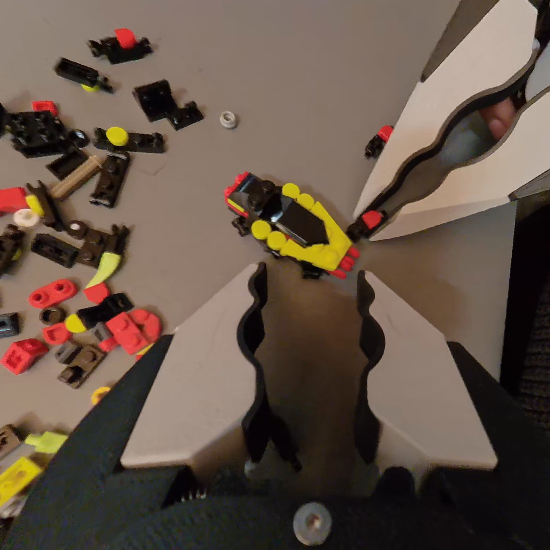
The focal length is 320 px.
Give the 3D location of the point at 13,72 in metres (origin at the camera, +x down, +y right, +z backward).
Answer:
(-0.091, -0.116, -0.175)

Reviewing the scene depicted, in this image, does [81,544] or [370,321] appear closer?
[81,544]

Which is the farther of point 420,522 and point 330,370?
point 330,370

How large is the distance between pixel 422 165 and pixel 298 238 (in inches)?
4.15

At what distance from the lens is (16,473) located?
119 millimetres

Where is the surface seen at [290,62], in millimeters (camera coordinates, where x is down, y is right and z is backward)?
(-122, 12, -200)

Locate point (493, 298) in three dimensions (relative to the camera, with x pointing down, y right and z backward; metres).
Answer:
(0.014, 0.126, -0.168)

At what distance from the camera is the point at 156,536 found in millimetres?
48

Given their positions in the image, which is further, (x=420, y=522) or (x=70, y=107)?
(x=70, y=107)

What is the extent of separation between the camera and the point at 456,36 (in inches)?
5.06

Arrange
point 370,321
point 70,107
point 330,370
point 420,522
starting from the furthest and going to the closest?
point 70,107, point 330,370, point 370,321, point 420,522

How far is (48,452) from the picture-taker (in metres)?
0.125

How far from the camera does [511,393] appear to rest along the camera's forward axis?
0.489 ft

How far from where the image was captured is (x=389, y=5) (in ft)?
0.748

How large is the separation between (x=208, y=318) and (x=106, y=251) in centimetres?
6.9

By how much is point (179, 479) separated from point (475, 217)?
0.660 ft

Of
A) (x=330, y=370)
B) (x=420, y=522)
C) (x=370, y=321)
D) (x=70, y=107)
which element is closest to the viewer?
(x=420, y=522)

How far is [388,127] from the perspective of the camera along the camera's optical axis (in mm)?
183

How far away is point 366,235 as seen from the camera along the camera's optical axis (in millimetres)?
171

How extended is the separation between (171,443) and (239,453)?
1.4cm

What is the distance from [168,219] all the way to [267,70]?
107mm

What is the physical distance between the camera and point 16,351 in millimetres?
133

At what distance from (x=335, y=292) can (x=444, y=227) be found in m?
0.080
